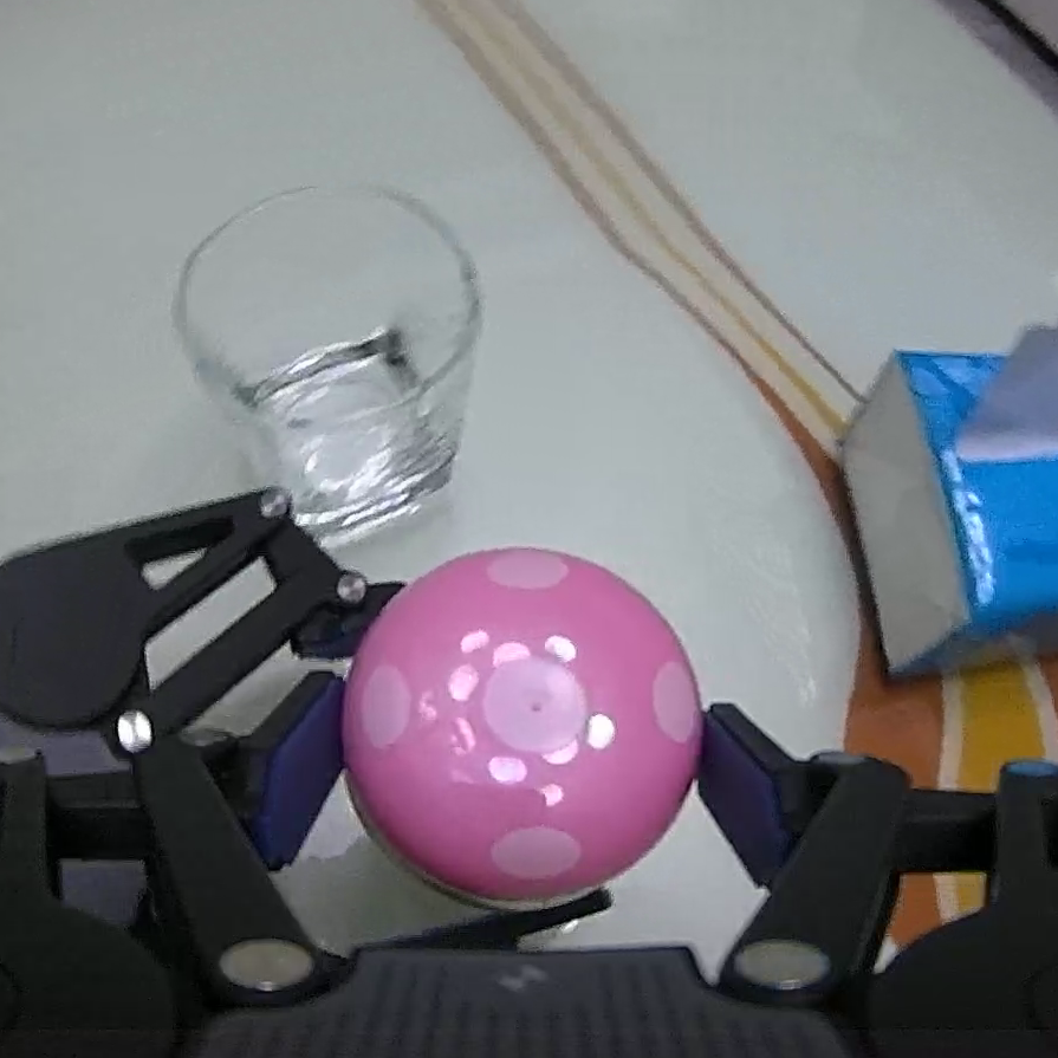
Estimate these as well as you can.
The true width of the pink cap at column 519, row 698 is 5.5 cm.
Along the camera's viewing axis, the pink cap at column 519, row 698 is 12.5 cm out.
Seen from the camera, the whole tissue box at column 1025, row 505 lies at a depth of 24.9 cm.
